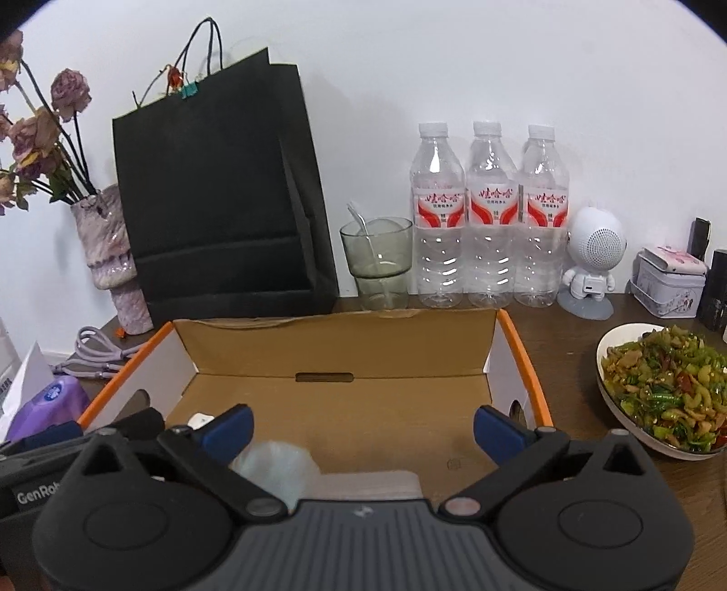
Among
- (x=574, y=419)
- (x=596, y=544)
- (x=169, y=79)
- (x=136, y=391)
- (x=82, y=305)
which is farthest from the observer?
(x=82, y=305)

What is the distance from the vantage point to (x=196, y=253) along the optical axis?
36.4 centimetres

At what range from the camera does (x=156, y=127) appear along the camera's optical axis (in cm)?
29.3

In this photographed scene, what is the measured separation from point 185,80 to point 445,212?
1.272ft

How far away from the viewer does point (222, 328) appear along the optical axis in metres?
0.31

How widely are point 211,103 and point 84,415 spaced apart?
0.33 meters

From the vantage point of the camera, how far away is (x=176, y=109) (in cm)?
28.5

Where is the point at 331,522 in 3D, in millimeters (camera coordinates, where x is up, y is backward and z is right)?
(-34, -52, -6)

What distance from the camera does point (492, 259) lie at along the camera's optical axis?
38.1 cm

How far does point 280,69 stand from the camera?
27.1 centimetres

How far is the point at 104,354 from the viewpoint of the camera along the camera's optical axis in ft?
1.29

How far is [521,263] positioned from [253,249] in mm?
313

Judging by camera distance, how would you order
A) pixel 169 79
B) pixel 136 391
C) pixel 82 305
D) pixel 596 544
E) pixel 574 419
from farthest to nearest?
1. pixel 82 305
2. pixel 169 79
3. pixel 136 391
4. pixel 574 419
5. pixel 596 544

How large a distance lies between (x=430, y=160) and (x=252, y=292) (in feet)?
0.83

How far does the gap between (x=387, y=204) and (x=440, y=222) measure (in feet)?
0.30

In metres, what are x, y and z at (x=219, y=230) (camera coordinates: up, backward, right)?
(0.108, -0.345, -0.163)

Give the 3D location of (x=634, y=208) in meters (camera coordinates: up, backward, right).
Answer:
(0.166, -0.341, 0.379)

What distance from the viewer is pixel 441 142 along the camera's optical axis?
329mm

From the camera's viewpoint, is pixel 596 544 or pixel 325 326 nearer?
pixel 596 544

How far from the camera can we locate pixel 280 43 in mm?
309

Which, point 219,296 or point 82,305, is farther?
point 82,305

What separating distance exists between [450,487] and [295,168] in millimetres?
319

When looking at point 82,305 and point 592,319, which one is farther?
point 82,305
